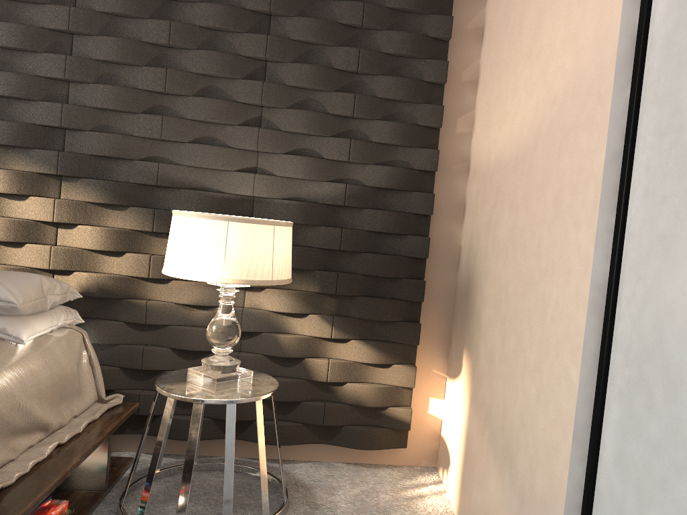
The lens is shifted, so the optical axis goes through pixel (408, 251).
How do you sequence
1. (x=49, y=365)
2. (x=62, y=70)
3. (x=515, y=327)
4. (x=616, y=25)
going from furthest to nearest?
1. (x=62, y=70)
2. (x=49, y=365)
3. (x=515, y=327)
4. (x=616, y=25)

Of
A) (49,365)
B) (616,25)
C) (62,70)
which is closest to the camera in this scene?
(616,25)

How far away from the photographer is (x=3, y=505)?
161cm

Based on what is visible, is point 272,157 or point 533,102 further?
point 272,157

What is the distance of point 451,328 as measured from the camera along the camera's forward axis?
9.18 feet

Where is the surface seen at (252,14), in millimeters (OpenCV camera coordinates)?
(-674, -1028, 2556)

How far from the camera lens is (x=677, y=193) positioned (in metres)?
1.11

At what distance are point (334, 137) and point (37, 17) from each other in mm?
1305

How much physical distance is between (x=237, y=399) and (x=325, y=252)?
820mm

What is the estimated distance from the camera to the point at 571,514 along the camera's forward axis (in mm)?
1352

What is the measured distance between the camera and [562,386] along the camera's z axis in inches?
56.2

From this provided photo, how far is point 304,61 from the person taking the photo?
102 inches

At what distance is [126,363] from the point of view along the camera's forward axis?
2546 millimetres

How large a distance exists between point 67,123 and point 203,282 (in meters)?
0.86

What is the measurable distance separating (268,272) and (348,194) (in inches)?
26.8

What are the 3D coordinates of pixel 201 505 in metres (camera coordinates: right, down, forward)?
(-0.79, 0.96, 2.24)

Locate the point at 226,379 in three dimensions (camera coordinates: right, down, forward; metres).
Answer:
(-0.66, 0.47, 2.14)

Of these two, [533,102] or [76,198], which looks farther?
[76,198]

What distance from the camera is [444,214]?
9.11ft

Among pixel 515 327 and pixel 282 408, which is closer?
pixel 515 327

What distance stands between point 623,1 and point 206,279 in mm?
1483

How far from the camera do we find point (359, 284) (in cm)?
267

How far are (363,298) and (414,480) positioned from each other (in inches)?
33.5
